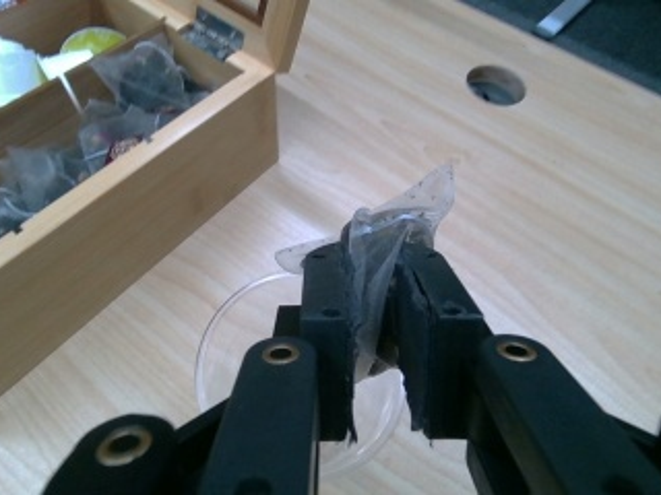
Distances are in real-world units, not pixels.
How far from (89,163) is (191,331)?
0.338 feet

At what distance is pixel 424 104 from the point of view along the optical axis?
0.35 m

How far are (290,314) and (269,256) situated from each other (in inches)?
7.35

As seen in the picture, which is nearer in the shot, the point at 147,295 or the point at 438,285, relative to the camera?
the point at 438,285

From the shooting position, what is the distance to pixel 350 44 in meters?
0.38

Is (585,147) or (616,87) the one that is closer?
(585,147)

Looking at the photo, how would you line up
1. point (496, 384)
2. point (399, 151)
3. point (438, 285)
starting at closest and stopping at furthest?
point (496, 384), point (438, 285), point (399, 151)

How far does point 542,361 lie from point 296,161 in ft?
0.87

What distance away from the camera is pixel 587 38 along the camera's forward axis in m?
1.52

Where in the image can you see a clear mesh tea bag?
[401,221]

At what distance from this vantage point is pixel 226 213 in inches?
11.33

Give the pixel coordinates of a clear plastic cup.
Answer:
[234, 341]

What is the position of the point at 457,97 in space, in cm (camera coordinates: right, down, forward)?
(10.2, -12.0, 36.0)

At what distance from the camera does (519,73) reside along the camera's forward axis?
381 millimetres

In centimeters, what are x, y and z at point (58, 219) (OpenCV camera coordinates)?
(-11.6, -1.2, 19.2)

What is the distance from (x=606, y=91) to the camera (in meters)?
0.38

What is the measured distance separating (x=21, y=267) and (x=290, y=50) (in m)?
0.17

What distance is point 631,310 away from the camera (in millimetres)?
273

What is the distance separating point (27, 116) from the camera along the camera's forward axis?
0.764ft
